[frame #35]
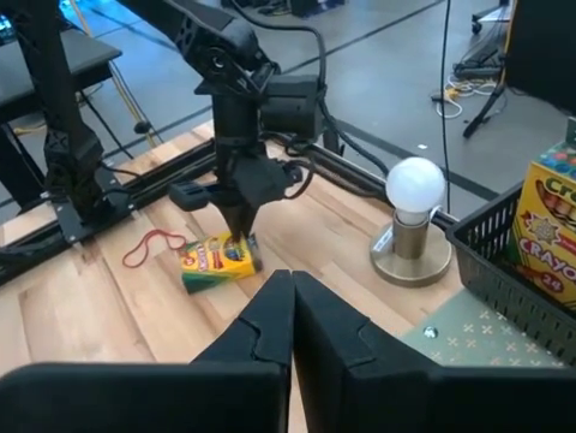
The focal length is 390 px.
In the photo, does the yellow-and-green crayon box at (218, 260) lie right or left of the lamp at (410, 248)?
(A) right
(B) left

B

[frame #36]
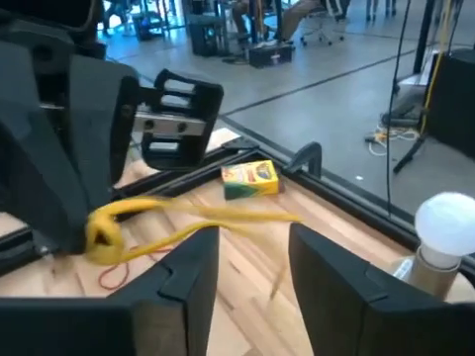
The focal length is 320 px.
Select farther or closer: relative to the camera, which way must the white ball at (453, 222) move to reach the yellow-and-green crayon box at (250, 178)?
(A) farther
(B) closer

A

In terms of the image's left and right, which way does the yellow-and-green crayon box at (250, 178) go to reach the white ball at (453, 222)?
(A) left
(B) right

B

